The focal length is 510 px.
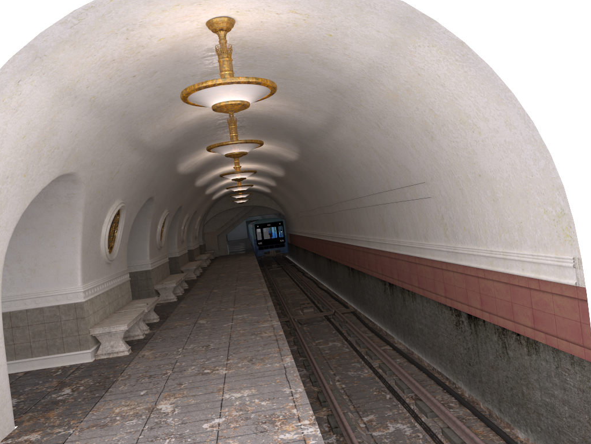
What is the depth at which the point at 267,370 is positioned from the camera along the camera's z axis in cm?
655

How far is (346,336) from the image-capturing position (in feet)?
40.0

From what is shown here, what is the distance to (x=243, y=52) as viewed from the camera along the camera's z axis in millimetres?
6390

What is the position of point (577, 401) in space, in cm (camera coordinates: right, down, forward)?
(274, 174, 500)

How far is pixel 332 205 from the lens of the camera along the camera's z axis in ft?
51.4

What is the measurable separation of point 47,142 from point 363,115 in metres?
4.33

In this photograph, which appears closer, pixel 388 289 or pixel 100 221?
pixel 100 221

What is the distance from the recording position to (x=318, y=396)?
8170 mm

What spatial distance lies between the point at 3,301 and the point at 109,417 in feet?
12.4

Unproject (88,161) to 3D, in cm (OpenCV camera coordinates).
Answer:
(-288, -85, 716)

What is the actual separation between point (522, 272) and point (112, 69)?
4.89 metres

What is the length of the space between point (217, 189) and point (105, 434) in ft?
67.4

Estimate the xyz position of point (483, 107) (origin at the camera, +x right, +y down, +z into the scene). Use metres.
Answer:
(1.83, -1.11, 5.00)

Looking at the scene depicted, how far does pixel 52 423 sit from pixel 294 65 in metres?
5.13

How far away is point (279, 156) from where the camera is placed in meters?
15.2

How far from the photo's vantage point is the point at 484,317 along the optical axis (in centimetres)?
657

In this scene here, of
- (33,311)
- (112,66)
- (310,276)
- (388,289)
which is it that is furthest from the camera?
(310,276)

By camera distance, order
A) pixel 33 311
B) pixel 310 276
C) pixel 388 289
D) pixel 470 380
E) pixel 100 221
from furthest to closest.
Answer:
pixel 310 276 > pixel 388 289 > pixel 100 221 > pixel 33 311 > pixel 470 380

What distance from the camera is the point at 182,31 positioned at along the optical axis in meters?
5.38

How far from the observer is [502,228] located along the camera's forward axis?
18.9ft

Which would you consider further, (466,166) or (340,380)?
(340,380)

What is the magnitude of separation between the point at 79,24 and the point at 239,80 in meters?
1.44

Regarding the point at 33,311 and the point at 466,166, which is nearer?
the point at 466,166
